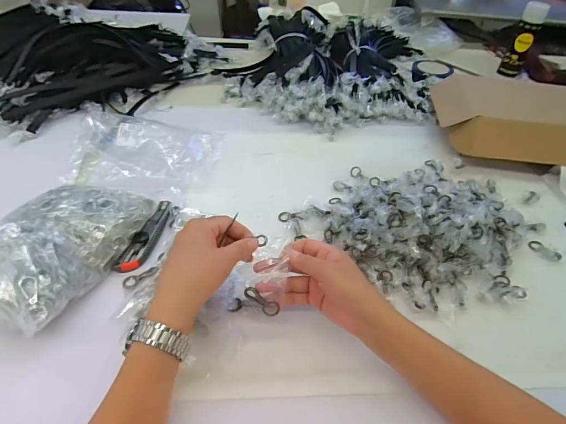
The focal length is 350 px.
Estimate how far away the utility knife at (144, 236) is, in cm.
54.8
